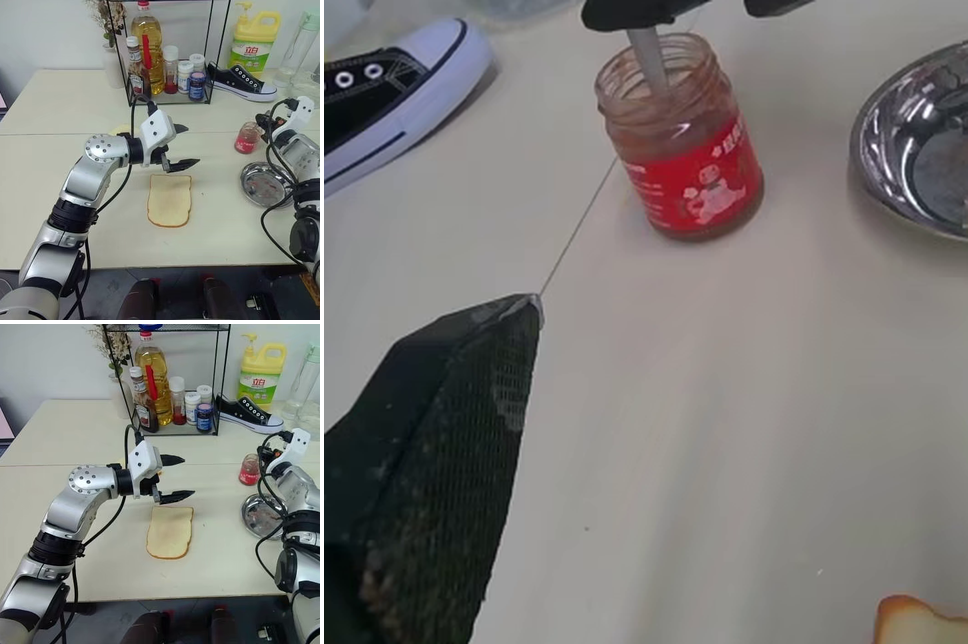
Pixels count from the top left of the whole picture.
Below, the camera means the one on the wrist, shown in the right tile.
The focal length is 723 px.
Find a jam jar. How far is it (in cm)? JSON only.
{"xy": [683, 139], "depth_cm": 30.6}
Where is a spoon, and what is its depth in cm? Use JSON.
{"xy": [649, 55], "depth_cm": 28.8}
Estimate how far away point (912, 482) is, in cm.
23.3
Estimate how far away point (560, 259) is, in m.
0.372
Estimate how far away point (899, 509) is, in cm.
22.8
